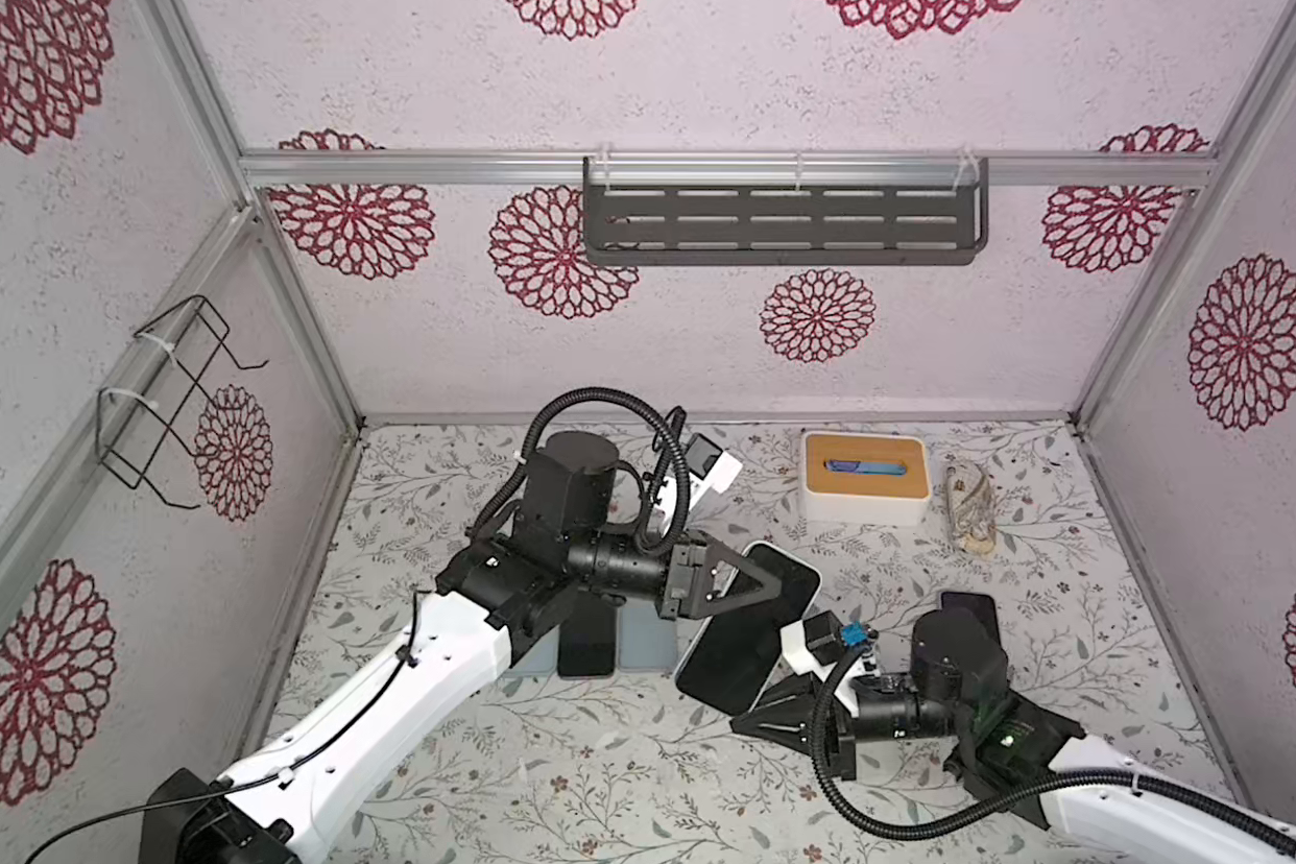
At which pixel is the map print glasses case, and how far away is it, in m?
(968, 494), 1.104 m
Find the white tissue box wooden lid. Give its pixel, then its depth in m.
(848, 478), 1.108 m
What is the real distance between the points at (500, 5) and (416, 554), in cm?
67.1
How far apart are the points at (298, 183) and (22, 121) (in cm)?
33.8
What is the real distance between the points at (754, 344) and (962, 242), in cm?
33.9
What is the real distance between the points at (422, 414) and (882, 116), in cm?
81.1
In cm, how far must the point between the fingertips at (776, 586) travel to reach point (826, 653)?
7.8
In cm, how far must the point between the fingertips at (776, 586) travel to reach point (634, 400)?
22.2
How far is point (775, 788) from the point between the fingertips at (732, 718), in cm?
23.9
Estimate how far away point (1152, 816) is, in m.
0.514
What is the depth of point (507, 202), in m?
0.998
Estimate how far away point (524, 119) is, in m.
0.911
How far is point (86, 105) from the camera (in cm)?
71.8
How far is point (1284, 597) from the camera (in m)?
0.881
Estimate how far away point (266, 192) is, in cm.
97.6
